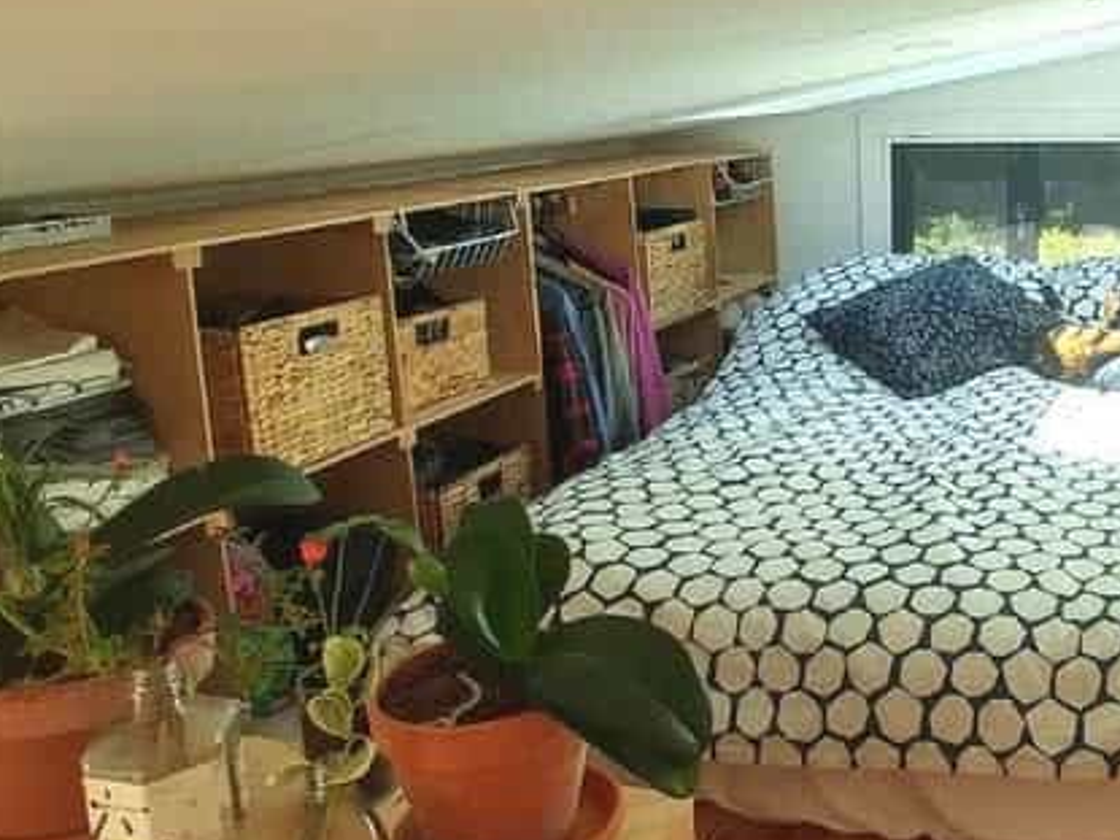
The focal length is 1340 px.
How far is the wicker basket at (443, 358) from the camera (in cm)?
290.6
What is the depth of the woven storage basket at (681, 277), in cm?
405.9
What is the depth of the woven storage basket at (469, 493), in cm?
314.6
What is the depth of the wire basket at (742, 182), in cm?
462.5
